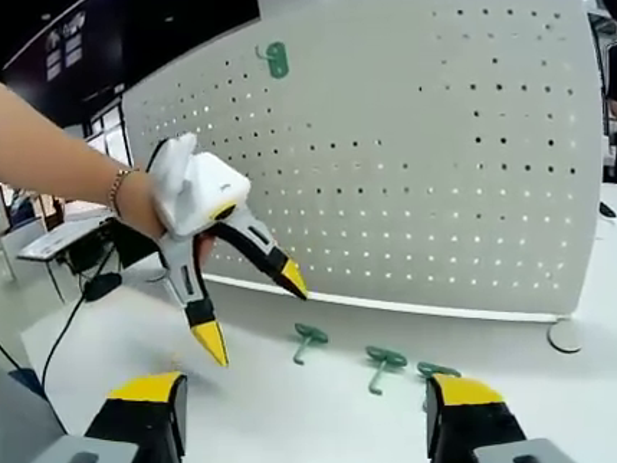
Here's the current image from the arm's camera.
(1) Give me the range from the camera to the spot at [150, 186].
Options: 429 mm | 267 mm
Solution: 267 mm
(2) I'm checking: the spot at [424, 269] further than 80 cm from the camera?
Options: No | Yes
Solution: No
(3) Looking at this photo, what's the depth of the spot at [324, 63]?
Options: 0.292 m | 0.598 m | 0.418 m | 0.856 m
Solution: 0.292 m
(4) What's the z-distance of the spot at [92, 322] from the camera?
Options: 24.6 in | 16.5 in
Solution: 16.5 in
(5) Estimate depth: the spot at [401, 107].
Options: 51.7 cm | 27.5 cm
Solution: 27.5 cm
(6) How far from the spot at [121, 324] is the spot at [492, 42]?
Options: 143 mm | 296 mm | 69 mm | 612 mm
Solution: 612 mm
